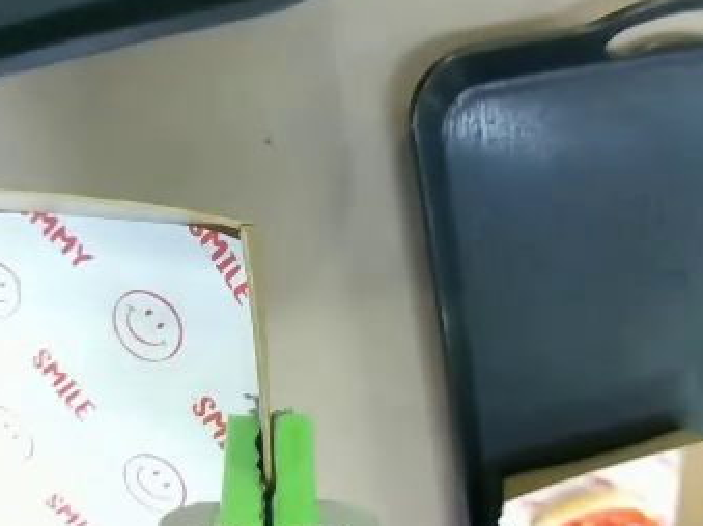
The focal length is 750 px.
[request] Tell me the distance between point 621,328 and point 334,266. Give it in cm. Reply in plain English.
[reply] distance from point 621,328 to point 334,266 is roughly 15.7 centimeters
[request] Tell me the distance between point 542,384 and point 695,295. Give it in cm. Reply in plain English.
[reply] distance from point 542,384 to point 695,295 is roughly 9.9 centimeters
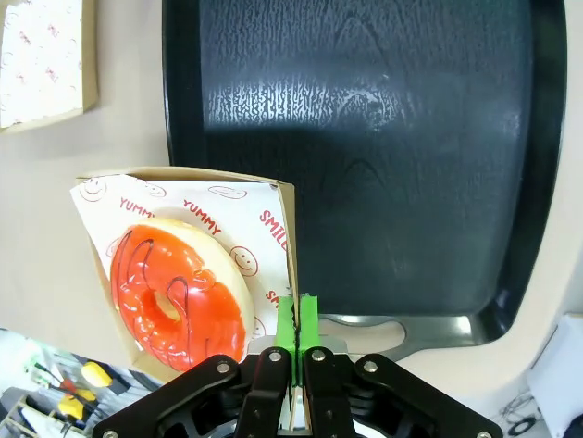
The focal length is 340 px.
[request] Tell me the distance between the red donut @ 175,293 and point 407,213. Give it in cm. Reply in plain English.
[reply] distance from the red donut @ 175,293 to point 407,213 is roughly 17.7 centimeters
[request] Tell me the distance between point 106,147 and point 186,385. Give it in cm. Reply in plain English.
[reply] distance from point 106,147 to point 186,385 is roughly 24.4 centimeters
